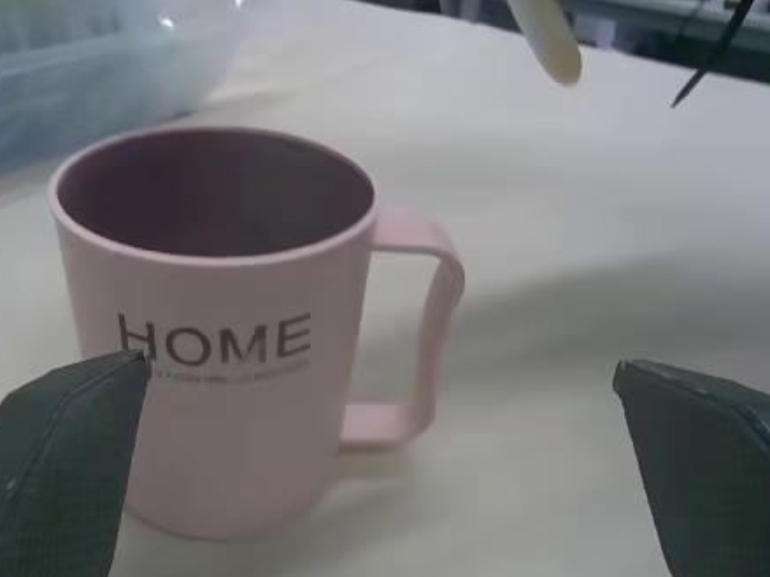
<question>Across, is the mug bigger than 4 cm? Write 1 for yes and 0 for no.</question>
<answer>1</answer>
